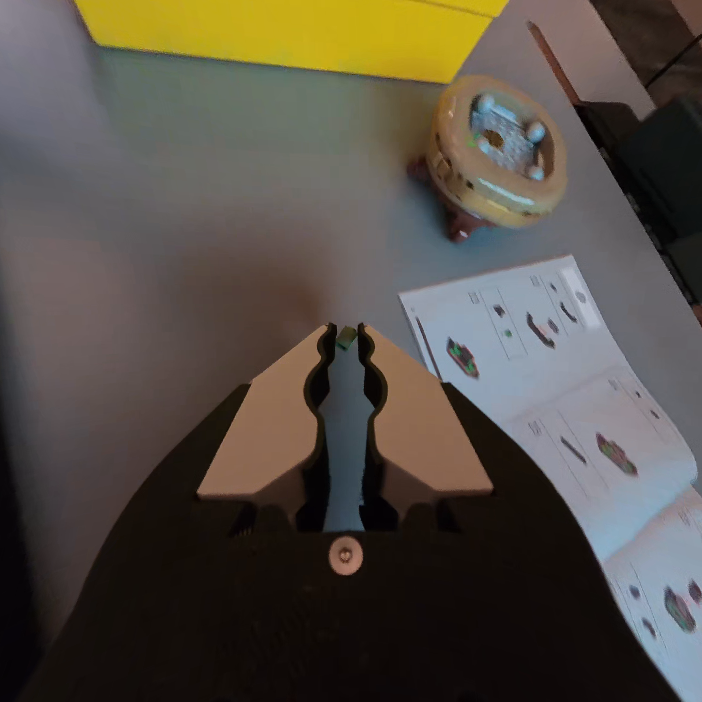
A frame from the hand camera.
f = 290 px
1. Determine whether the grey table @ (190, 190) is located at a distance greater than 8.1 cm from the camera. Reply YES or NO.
YES
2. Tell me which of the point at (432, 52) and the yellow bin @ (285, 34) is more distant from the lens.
point at (432, 52)
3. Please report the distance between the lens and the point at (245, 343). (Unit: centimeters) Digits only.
15.5
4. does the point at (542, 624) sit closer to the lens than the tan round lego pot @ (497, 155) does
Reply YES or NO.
YES
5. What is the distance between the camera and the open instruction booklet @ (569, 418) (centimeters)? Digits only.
20.1
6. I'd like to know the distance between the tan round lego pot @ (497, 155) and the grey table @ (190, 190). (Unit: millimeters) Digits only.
187
